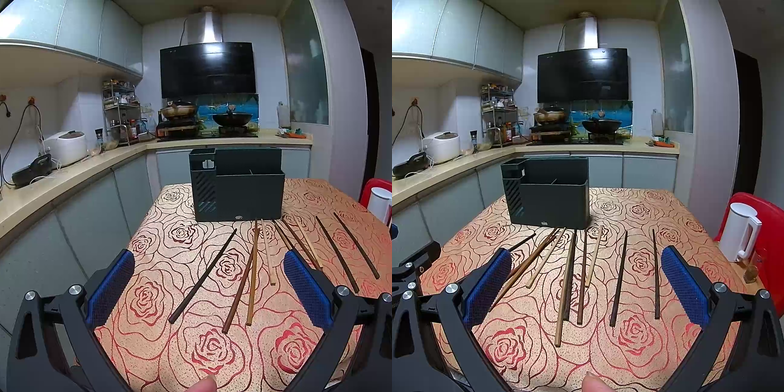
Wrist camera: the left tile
<question>Please give distance of the point at (x=56, y=244) from the dark utensil holder near (x=238, y=187).
[A] 1059 millimeters
[B] 613 millimeters</question>
<answer>B</answer>
<question>I'd like the distance from the camera to the rice cooker near (x=65, y=148).
[A] 2956 millimeters
[B] 858 millimeters
[C] 1592 millimeters
[D] 5487 millimeters</question>
<answer>B</answer>
<question>Distance, the rose-patterned tablecloth near (x=154, y=290) to the dark chopstick near (x=205, y=274)?
[A] 86 millimeters
[B] 21 millimeters
[C] 42 millimeters
[D] 10 millimeters</question>
<answer>A</answer>
<question>So how far is the rice cooker near (x=65, y=148) from the point at (x=207, y=232)?
[A] 978 millimeters
[B] 581 millimeters</question>
<answer>A</answer>
<question>Where along the depth axis is the rose-patterned tablecloth near (x=154, y=290), counting from the camera?
[A] 428 millimeters
[B] 261 millimeters</question>
<answer>B</answer>
<question>which is deeper the dark utensil holder near (x=238, y=187) or the point at (x=179, y=168)
[A] the dark utensil holder near (x=238, y=187)
[B] the point at (x=179, y=168)</question>
<answer>B</answer>
<question>Could you estimate how far the point at (x=203, y=264) is from the camera?
[A] 311 millimeters
[B] 618 millimeters</question>
<answer>A</answer>
